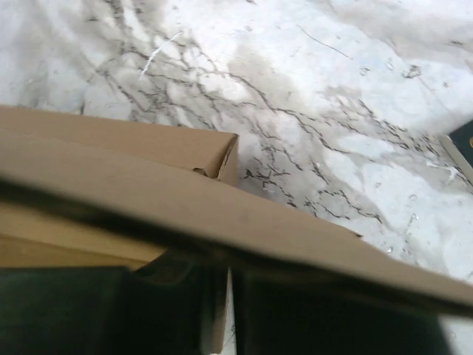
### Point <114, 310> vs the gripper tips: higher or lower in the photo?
lower

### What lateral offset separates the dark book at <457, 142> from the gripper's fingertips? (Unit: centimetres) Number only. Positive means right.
11.6

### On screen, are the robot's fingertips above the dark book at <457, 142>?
no

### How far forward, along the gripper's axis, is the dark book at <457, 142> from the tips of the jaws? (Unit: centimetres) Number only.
2.2

